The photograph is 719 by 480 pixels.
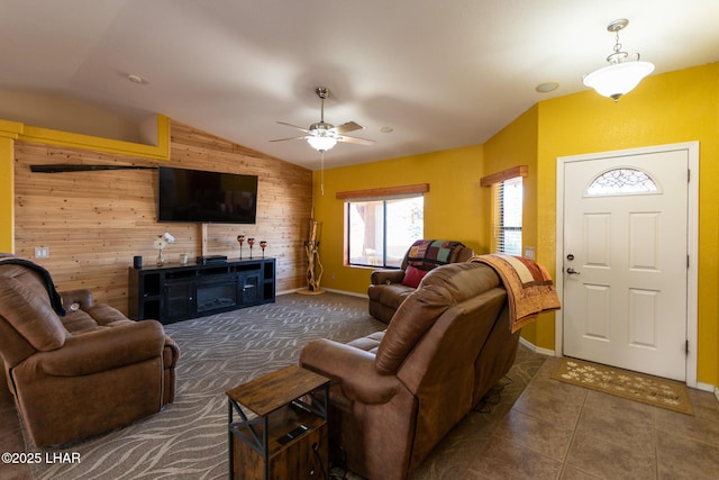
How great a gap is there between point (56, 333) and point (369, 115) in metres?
3.50

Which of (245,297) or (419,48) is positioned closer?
(419,48)

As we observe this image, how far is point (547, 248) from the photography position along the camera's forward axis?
3.25 m

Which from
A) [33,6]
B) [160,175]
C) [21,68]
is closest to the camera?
[33,6]

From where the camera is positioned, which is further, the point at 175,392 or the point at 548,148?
the point at 548,148

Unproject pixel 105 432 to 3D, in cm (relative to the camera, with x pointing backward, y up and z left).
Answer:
(-198, -121, 160)

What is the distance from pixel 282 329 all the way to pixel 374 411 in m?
2.74

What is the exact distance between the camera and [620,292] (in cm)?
293

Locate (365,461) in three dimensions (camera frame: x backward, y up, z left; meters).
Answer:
(-1.56, -1.10, -0.03)

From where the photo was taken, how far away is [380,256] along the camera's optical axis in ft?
19.4

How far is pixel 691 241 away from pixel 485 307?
7.97ft

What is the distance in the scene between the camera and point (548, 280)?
205 centimetres

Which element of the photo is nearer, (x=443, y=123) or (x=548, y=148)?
(x=548, y=148)

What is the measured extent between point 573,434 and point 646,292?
5.38ft

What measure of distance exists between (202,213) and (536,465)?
4884mm

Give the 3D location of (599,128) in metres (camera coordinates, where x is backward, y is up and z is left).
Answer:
(-2.96, 1.05, -2.26)

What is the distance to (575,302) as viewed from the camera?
10.3 feet

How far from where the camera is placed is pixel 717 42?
89.4 inches

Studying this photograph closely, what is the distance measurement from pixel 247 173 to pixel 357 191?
1.99m

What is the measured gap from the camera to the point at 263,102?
384 cm

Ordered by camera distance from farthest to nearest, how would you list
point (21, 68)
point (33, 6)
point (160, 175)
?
1. point (160, 175)
2. point (21, 68)
3. point (33, 6)

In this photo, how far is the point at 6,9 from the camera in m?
2.45

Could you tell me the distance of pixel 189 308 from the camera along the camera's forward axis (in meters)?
4.42
